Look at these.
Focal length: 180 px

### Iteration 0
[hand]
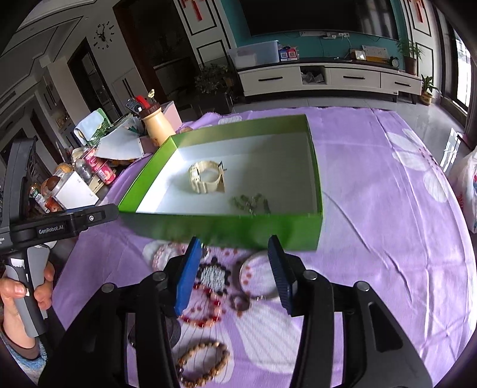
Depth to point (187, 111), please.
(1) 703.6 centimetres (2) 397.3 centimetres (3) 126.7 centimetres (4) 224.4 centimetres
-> (4)
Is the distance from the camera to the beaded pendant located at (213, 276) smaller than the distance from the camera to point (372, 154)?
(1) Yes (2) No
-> (1)
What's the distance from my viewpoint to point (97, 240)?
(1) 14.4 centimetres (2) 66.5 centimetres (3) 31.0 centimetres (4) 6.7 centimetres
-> (3)
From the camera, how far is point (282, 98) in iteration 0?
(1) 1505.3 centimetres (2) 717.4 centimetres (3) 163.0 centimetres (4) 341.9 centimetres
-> (3)
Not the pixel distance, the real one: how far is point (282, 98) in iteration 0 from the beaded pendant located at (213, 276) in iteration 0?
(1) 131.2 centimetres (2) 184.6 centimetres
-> (2)

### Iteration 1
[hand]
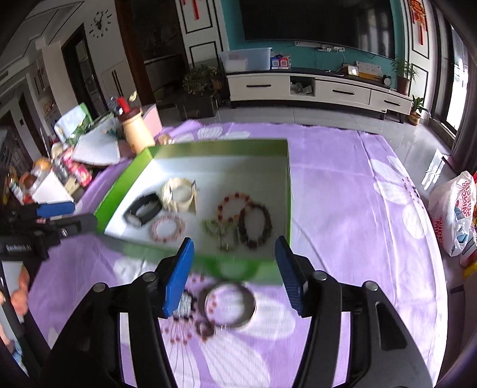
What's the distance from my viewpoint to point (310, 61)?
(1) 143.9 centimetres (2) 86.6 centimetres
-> (1)
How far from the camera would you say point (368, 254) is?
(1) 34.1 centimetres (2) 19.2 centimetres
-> (2)
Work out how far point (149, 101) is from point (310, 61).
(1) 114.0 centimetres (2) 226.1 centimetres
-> (2)

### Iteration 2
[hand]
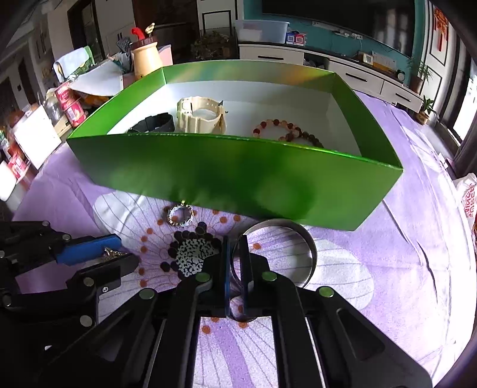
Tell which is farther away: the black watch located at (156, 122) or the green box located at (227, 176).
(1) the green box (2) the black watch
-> (2)
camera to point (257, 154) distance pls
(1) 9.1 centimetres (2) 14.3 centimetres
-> (1)
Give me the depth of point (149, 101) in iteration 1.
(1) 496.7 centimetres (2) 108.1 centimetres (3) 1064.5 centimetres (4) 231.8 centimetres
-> (4)
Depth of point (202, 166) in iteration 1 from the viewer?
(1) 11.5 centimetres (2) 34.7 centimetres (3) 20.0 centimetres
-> (2)
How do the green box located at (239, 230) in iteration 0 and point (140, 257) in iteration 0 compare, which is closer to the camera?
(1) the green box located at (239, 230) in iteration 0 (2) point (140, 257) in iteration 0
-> (1)
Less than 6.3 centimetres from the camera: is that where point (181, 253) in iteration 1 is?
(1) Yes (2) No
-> (2)
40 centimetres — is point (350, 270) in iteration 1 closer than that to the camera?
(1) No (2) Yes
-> (2)
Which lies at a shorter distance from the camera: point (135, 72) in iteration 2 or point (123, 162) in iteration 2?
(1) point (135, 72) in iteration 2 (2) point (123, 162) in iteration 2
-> (2)
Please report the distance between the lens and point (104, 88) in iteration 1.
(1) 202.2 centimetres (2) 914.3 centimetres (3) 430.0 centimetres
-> (1)
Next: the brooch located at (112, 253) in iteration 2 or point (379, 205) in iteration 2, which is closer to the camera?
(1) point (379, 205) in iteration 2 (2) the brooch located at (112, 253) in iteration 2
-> (2)
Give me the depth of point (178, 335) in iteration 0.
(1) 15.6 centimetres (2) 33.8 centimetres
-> (1)
